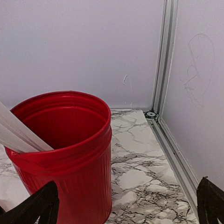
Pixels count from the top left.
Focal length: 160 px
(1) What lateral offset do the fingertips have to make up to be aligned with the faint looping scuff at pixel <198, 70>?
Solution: 15.6 cm to the right
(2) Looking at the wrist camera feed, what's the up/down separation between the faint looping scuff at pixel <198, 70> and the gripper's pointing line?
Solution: 2.7 cm up
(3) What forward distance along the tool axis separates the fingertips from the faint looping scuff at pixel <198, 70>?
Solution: around 26.4 cm
